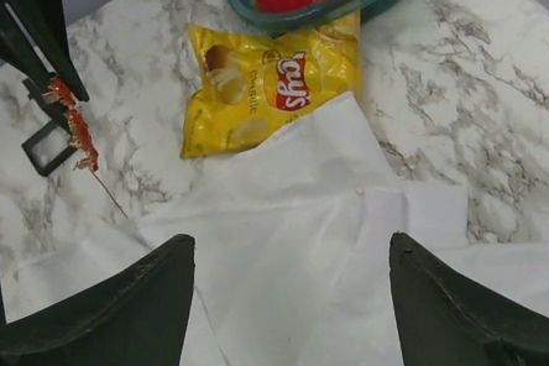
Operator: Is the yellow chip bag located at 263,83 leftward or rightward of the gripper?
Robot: Left.
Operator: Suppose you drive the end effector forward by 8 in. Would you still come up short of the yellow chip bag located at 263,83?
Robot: Yes.
